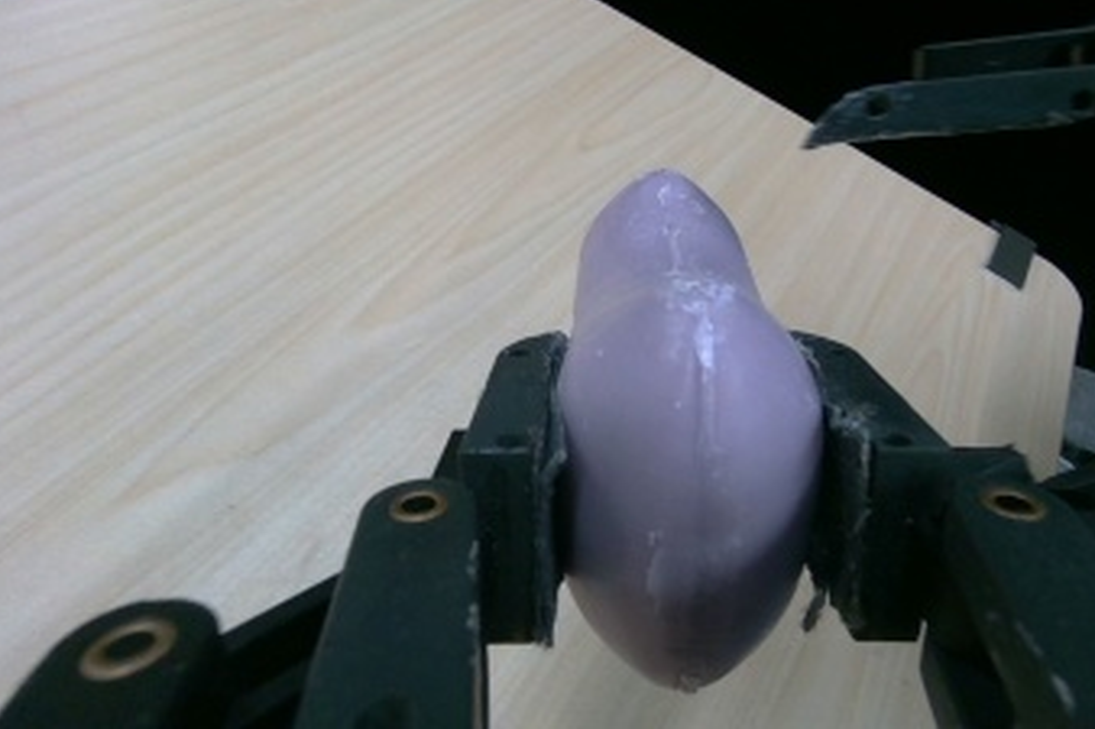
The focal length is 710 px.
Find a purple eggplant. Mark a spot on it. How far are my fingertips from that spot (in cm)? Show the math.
Where the fingertips would meet: at (675, 387), depth: about 11.4 cm
Purple eggplant: at (688, 396), depth: about 7.4 cm
Forward = object depth - fingertip depth = 7.4 - 11.4 = -4.0 cm
Right of the fingertips: about -0.2 cm
Down from the fingertips: about -0.2 cm
Straight-line distance = sqrt(forward^2 + right^2 + down^2) = sqrt((-4.0)^2 + (-0.2)^2 + (-0.2)^2) = 4.0 cm
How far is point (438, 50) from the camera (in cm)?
36.8
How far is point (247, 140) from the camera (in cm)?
29.2
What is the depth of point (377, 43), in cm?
35.7
